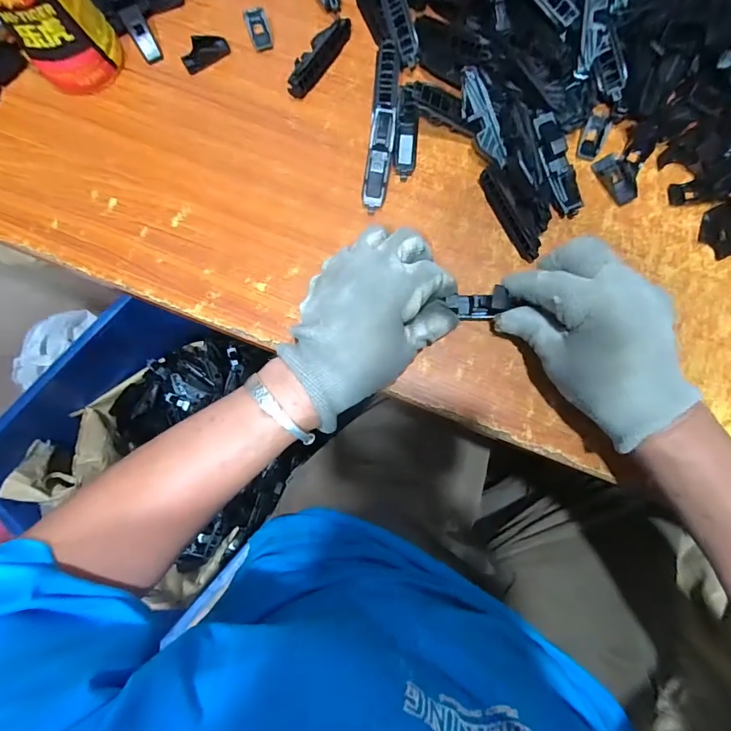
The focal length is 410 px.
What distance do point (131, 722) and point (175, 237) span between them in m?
0.309

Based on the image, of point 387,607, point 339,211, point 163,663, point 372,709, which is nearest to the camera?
point 163,663

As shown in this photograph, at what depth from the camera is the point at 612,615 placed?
1.322 ft

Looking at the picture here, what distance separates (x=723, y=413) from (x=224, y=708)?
0.373 metres

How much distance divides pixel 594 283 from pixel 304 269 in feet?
0.681

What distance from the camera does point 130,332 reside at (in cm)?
72.4

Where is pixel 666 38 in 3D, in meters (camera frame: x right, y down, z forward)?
(0.222, -0.242, 0.304)

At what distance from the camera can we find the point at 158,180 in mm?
349

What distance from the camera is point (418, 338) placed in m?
0.288

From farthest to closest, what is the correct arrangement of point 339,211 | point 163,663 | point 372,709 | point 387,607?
point 339,211
point 387,607
point 372,709
point 163,663

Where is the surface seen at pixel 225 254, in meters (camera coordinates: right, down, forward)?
(-0.114, -0.090, 0.335)

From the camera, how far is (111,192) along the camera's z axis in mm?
348

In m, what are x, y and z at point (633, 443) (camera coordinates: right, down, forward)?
(0.161, 0.047, 0.247)

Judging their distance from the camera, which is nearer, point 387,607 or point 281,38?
point 387,607

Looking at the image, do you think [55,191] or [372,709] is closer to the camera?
[372,709]

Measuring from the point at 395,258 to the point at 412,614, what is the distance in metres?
0.258

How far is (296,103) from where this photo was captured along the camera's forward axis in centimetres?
35.5

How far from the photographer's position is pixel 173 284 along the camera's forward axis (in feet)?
1.086

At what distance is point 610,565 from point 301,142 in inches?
21.93

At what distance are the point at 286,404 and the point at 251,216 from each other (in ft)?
0.570

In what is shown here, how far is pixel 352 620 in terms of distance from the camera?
283 millimetres

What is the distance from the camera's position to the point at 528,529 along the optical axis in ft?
1.552

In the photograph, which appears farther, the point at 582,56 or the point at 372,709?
the point at 582,56
